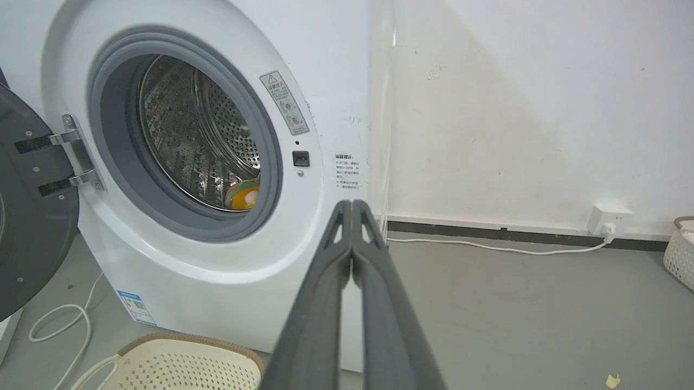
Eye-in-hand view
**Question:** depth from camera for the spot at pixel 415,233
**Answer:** 97.6 cm.

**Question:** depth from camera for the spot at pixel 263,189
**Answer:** 39.9 cm.

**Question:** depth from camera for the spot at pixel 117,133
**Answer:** 45.2 cm.

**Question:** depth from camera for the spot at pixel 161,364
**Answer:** 51.3 cm.

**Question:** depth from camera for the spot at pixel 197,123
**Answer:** 61.0 cm.

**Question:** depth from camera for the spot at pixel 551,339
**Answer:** 59.8 cm.

